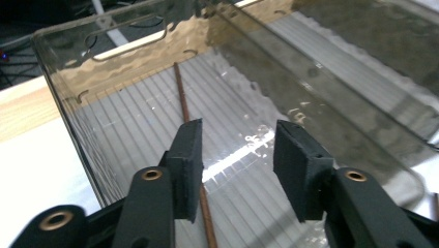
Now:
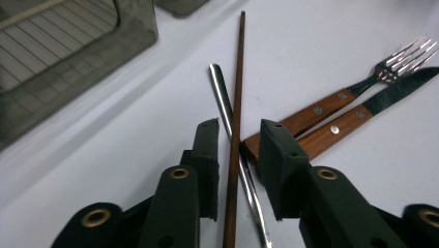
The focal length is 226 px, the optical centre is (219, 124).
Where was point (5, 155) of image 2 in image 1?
out of view
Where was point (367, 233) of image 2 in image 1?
on the gripper
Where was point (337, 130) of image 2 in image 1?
out of view
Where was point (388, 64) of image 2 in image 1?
out of view
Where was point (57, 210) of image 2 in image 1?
out of view
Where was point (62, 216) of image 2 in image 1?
out of view
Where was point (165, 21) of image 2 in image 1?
hidden
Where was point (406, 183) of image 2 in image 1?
out of view
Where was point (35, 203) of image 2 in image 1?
out of view
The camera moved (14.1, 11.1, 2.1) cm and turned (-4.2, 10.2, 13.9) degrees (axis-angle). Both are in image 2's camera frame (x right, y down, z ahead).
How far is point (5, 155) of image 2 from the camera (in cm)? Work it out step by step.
Same point in image 1: out of view, so can't triangulate
Depth by eye ≈ 13.5 cm
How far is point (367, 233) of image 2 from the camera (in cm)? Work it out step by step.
Same point in image 1: it moves with the camera, so can't triangulate
Depth by eye ≈ 4.9 cm
